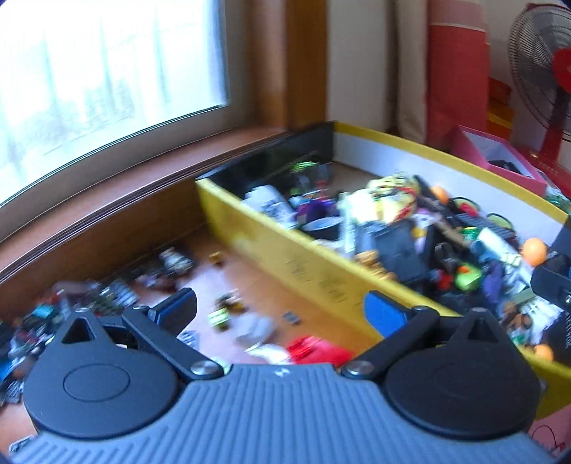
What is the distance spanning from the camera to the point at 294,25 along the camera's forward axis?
0.33 m

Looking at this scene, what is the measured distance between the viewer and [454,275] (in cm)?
24.7

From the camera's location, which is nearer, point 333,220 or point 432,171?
point 333,220

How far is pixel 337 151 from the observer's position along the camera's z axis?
1.737ft

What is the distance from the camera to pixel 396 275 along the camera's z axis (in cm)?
23.3

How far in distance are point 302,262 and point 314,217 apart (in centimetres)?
9.0

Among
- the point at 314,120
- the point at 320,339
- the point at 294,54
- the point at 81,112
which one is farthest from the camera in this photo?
the point at 314,120

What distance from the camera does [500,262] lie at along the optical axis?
0.747 ft

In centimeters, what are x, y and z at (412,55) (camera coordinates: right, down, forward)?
(32.9, -43.7, 51.2)

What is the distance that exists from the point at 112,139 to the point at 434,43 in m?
0.75

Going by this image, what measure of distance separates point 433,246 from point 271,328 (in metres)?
0.18

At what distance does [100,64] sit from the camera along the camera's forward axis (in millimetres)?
270

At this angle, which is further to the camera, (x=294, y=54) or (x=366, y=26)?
(x=366, y=26)

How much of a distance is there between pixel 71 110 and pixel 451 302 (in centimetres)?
54.5

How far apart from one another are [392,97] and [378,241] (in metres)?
0.60

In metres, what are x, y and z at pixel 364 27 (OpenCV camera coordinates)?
(0.191, -0.470, 0.473)

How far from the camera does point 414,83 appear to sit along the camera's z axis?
55.9 cm

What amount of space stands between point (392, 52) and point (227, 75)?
470 millimetres

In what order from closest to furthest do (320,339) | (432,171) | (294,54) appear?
(320,339)
(294,54)
(432,171)

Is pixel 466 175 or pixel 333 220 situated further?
pixel 466 175

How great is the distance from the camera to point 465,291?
232 mm

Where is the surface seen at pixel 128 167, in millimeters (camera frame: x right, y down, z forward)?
(-245, -94, 362)

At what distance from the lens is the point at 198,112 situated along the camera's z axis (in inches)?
16.39
